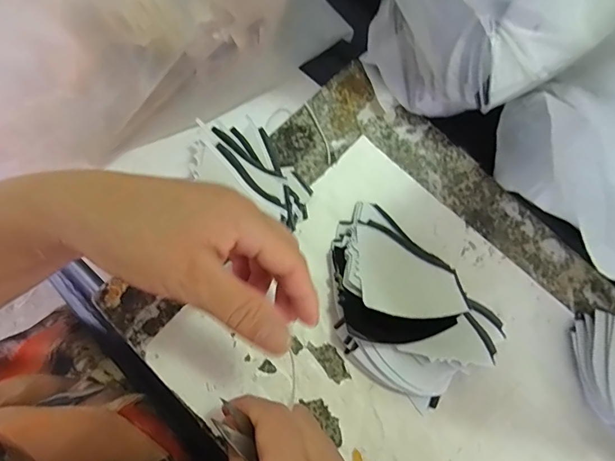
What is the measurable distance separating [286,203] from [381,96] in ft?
0.405

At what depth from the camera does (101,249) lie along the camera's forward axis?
0.192 meters

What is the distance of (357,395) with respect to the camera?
0.312 m

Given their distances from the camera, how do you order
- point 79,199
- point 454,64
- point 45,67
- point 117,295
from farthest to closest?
1. point 117,295
2. point 454,64
3. point 45,67
4. point 79,199

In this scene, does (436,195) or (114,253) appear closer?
(114,253)

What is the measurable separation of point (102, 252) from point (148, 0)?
18.3cm

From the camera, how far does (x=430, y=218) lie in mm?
342

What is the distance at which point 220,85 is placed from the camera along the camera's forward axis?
367mm

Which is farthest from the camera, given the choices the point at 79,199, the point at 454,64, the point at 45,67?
the point at 454,64

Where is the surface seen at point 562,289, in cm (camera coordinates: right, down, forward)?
(20.2, 4.7, 33.2)

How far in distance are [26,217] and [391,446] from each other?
27.4 centimetres

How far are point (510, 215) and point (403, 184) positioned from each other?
0.298ft

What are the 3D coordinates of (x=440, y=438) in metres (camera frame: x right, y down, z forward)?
(0.097, 0.152, 0.308)

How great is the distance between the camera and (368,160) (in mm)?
350

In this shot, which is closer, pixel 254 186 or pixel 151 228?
pixel 151 228

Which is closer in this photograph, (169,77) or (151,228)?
(151,228)

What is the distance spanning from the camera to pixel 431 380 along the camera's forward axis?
0.992ft

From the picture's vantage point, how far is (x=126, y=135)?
0.361 metres

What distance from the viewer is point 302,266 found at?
0.771 ft

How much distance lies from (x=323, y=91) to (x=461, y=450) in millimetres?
304

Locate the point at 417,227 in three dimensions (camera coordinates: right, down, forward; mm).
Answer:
(89, -3, 340)

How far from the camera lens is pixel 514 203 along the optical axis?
1.138 feet

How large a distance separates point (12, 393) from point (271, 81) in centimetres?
35.9
